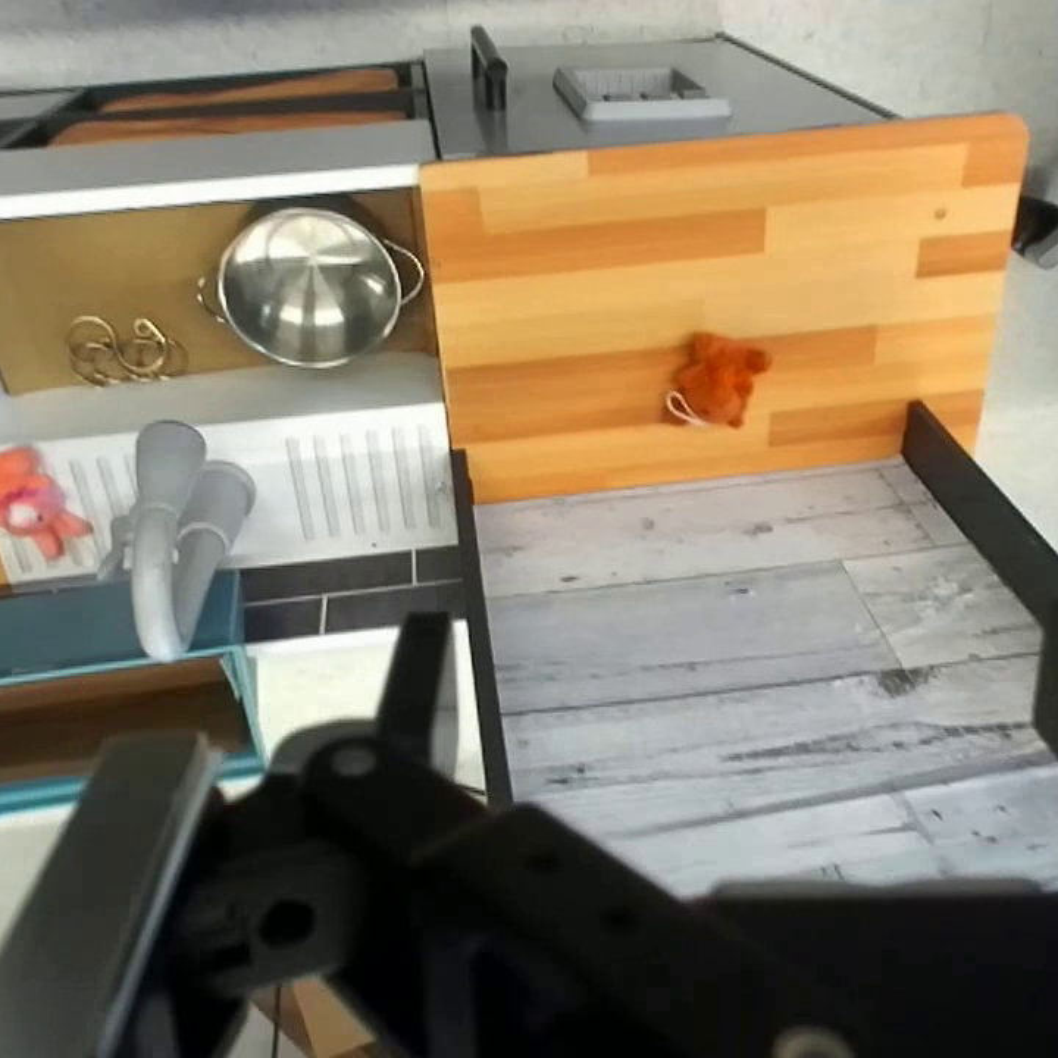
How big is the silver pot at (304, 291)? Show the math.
True size ≈ 11.7 cm
Edges: (238, 235), (385, 337)
Apparent size = √((385 − 238)² + (337 − 235)²) = 179 px
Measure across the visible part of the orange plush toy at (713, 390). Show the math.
True size ≈ 6.3 cm
Edges: (697, 425), (736, 342)
Apparent size = √((736 − 697)² + (425 − 342)²) = 92 px
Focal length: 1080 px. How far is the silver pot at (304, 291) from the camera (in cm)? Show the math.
Depth = focal length × true size / apparent size = 1080 × 11.7 / 179 = 70.6 cm
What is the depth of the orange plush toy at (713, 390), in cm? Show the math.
Depth = focal length × true size / apparent size = 1080 × 6.3 / 92 = 74.0 cm
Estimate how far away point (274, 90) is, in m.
1.015
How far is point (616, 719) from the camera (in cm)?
58.3
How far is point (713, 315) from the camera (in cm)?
72.9
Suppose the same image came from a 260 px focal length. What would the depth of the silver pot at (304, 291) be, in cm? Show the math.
Depth = focal length × true size / apparent size = 260 × 11.7 / 179 = 17.0 cm
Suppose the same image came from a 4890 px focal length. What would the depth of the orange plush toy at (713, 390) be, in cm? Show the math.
Depth = focal length × true size / apparent size = 4890 × 6.3 / 92 = 334.9 cm
